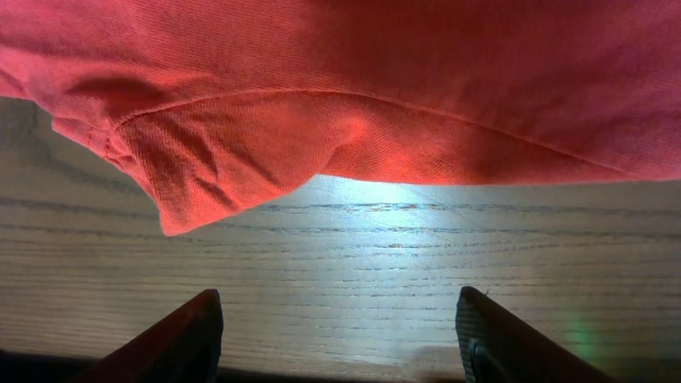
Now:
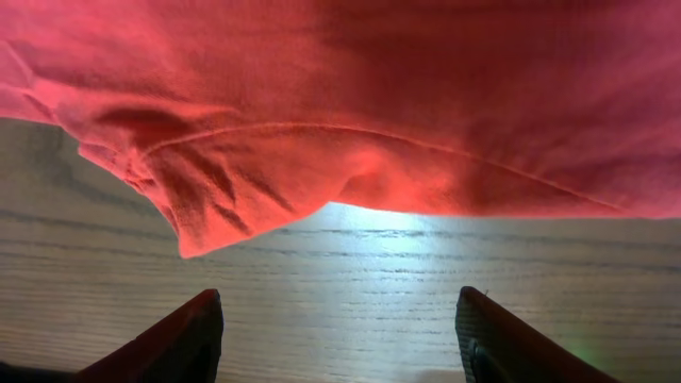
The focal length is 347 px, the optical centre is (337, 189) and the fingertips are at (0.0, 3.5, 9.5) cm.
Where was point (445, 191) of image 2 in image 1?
[437, 158]
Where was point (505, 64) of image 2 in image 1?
[499, 15]
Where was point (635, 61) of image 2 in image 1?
[641, 7]
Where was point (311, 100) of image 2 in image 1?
[292, 62]
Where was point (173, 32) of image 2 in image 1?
out of view
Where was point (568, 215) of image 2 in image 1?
[567, 180]
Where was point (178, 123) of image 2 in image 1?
[153, 92]
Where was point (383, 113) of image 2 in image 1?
[369, 74]
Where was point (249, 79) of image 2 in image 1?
[226, 41]
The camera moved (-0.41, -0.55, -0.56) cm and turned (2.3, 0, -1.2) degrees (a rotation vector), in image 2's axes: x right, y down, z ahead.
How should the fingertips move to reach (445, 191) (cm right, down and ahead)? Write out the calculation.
In image 1: (437, 158)
Lens distortion: small
Without the rotation = (437, 158) rotated by (-2.3, 0, 1.2) degrees = (437, 174)
Parallax in y = 174 - 191 = -17 px
Pixels from centre = 174 - 189 = -15 px
Depth = (focal length * move down - pixels from centre * move ahead) / parallax = (347 * (-0.55) - (-15) * (-0.56)) / (-17) = (-190.85 - 8.4) / (-17) = -199.25 / (-17) = 11.7 cm
Right of the camera = (x - centre x) * depth / focal length = (445 - 337) * 11.7 / 347 = 3.6 cm
Down from the camera = (y - centre y) * depth / focal length = (191 - 189) * 11.7 / 347 = 0.1 cm
From the fingertips = (right, down, depth) - fingertips = (3.6, 0.1, 11.7) - (0.0, 3.5, 9.5) = (3.6, -3.4, 2.2) cm
Between the fingers? no
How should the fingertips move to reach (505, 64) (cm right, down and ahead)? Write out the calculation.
In image 1: (499, 15)
Lens distortion: small
Without the rotation = (499, 15) rotated by (-2.3, 0, 1.2) degrees = (499, 35)
Parallax in y = 35 - 64 = -29 px
Pixels from centre = 35 - 189 = -154 px
Depth = (focal length * move down - pixels from centre * move ahead) / parallax = (347 * (-0.55) - (-154) * (-0.56)) / (-29) = (-190.85 - 86.24) / (-29) = -277.09 / (-29) = 9.6 cm
Right of the camera = (x - centre x) * depth / focal length = (505 - 337) * 9.6 / 347 = 4.6 cm
Down from the camera = (y - centre y) * depth / focal length = (64 - 189) * 9.6 / 347 = -3.5 cm
From the fingertips = (right, down, depth) - fingertips = (4.6, -3.5, 9.6) - (0.0, 3.5, 9.5) = (4.6, -7.0, 0.1) cm
Between the fingers? no
